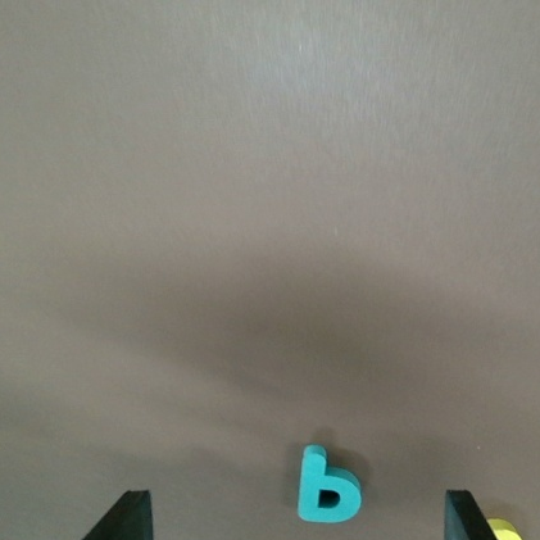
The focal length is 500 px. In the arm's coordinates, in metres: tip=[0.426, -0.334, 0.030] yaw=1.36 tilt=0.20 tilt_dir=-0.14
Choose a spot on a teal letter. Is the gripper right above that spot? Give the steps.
Teal letter: at (329, 490)
Spot straight below the gripper: (304, 439)
Offset right in the picture ≈ 0.010 m
Offset up in the picture ≈ -0.026 m
Picture right, in the arm's axes = (cos(yaw), sin(yaw)) = (cos(1.36), sin(1.36)) = (0.209, 0.978)
Picture up, in the arm's axes = (-sin(yaw), cos(yaw)) = (-0.978, 0.209)
Move = offset right * picture right + offset up * picture up = 0.010 * (0.209, 0.978) + (-0.026) * (-0.978, 0.209) = (0.028, 0.004) m
New position = tip + move = (0.426, -0.334) + (0.028, 0.004) = (0.454, -0.330) m
Distance to move = sqrt(0.028^2 + 0.004^2) = 0.028 m
Lined up (within 0.02 m)? 0.028 >= 0.02, so no
